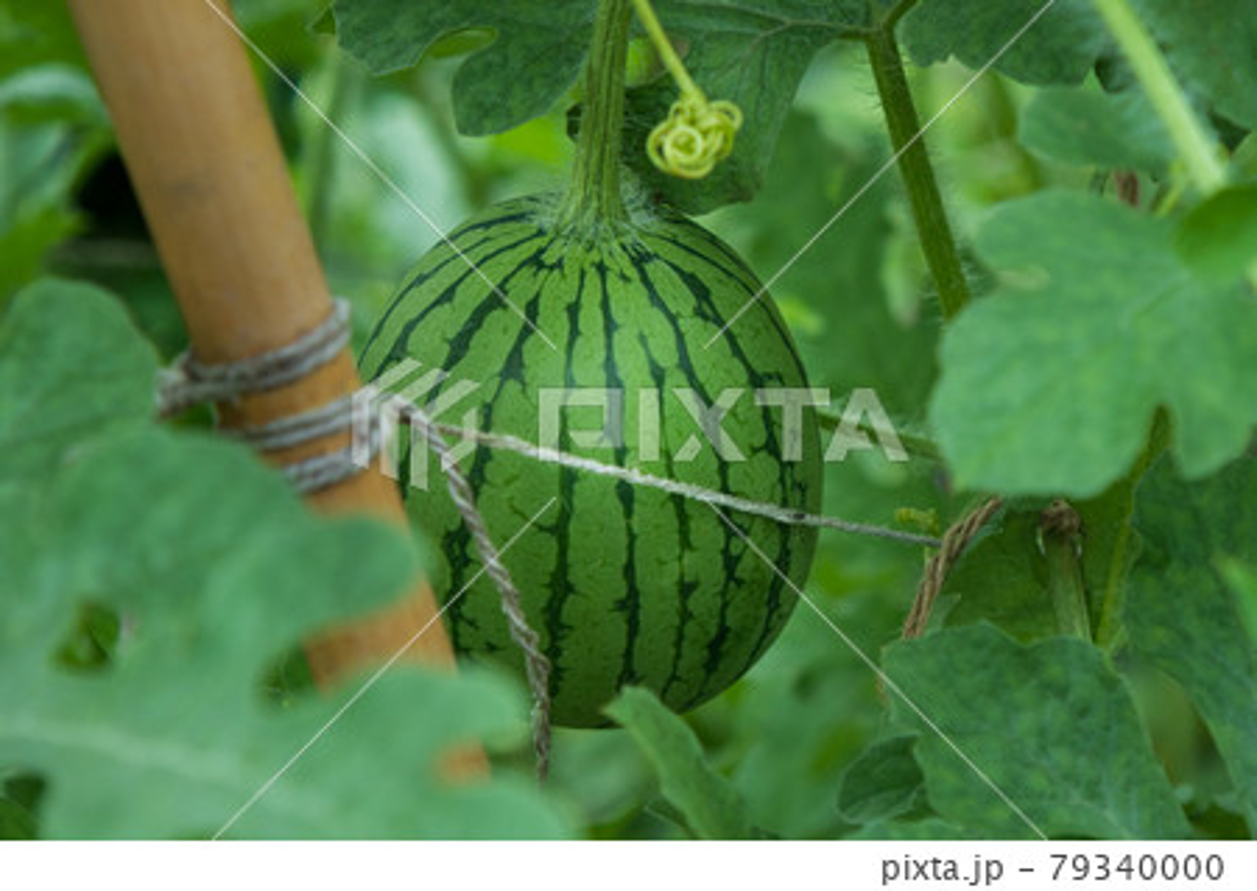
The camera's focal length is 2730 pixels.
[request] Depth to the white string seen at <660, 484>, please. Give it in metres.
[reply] 0.658 m
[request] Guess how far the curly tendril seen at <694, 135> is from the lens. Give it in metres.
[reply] 0.651 m
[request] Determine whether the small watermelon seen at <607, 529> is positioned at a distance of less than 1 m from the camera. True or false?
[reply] true
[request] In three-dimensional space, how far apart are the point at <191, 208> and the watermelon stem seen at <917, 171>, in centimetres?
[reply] 23.5 cm
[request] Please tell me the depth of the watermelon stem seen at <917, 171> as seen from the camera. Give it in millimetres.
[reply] 729 mm
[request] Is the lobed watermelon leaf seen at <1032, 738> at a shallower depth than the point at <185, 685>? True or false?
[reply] false
